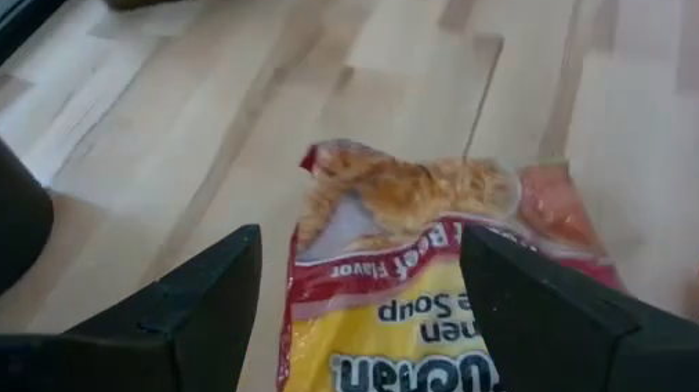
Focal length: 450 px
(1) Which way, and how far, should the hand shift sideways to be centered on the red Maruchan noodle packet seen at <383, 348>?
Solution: 10 millimeters to the right
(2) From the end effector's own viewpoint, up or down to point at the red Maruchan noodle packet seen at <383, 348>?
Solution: Down
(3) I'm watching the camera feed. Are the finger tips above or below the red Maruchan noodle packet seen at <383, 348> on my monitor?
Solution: Above
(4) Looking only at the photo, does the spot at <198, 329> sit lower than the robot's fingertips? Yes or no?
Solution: Yes
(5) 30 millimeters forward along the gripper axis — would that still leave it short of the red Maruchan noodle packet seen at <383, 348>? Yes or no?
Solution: No
